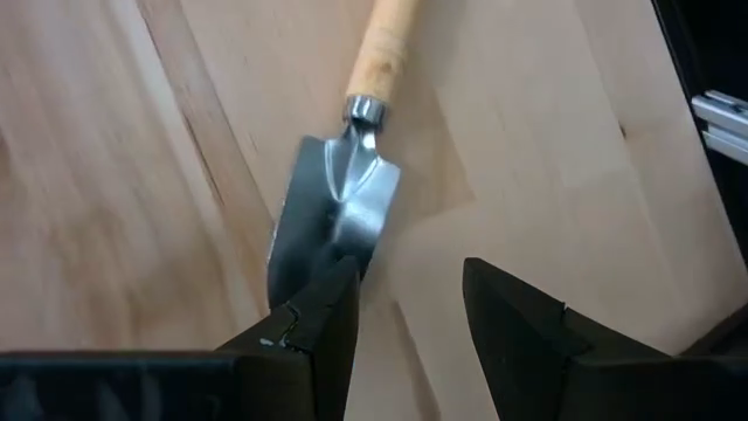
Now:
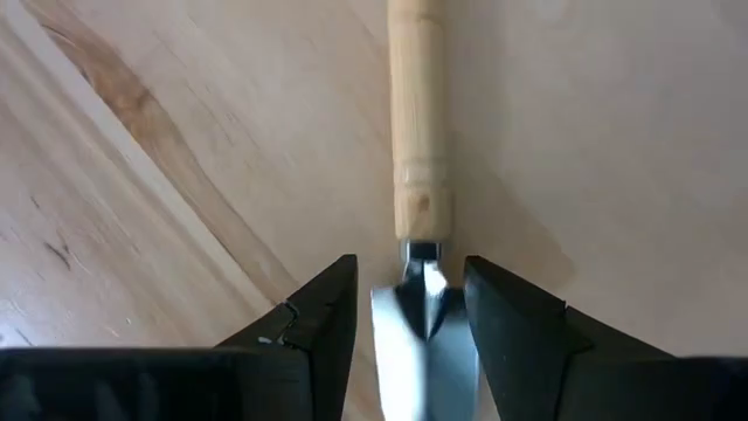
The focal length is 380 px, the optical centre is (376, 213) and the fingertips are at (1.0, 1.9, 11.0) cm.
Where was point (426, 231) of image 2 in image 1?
[380, 92]
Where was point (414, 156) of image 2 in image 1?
[389, 27]
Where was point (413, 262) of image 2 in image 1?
[352, 126]
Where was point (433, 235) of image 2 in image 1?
[384, 98]
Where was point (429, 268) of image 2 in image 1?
[365, 139]
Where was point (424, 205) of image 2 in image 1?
[387, 69]
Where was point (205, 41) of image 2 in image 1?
out of view
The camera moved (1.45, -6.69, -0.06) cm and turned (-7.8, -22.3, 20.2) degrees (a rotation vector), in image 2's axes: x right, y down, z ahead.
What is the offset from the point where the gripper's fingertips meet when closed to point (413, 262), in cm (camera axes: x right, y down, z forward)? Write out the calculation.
In image 1: (352, 126)
Lens distortion: small
With the camera's turn undone = (352, 126) rotated by (7.8, 22.3, -20.2) degrees = (462, 53)
Parallax in y = 53 - 262 = -209 px
Pixels from centre = 53 - 213 = -160 px
Depth = (focal length * move down - pixels from centre * move ahead) / parallax = (380 * (-6.69) - (-160) * (-0.06)) / (-209) = (-2542.2 - 9.6) / (-209) = -2551.8 / (-209) = 12.2 cm
Right of the camera = (x - centre x) * depth / focal length = (413 - 376) * 12.2 / 380 = 1.2 cm
Down from the camera = (y - centre y) * depth / focal length = (262 - 213) * 12.2 / 380 = 1.6 cm
Offset = (right, down, depth) - fingertips = (1.2, 1.6, 12.2) - (1.0, 1.9, 11.0) = (0.2, -0.3, 1.2) cm
Between the fingers? maybe
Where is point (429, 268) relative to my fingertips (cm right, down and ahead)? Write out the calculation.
In image 1: (365, 139)
Lens distortion: small
With the camera's turn undone = (365, 139) rotated by (7.8, 22.3, -20.2) degrees = (480, 60)
Parallax in y = 60 - 268 = -208 px
Pixels from centre = 60 - 213 = -153 px
Depth = (focal length * move down - pixels from centre * move ahead) / parallax = (380 * (-6.69) - (-153) * (-0.06)) / (-208) = (-2542.2 - 9.18) / (-208) = -2551.38 / (-208) = 12.3 cm
Right of the camera = (x - centre x) * depth / focal length = (429 - 376) * 12.3 / 380 = 1.7 cm
Down from the camera = (y - centre y) * depth / focal length = (268 - 213) * 12.3 / 380 = 1.8 cm
Offset = (right, down, depth) - fingertips = (1.7, 1.8, 12.3) - (1.0, 1.9, 11.0) = (0.7, -0.1, 1.3) cm
Between the fingers? maybe
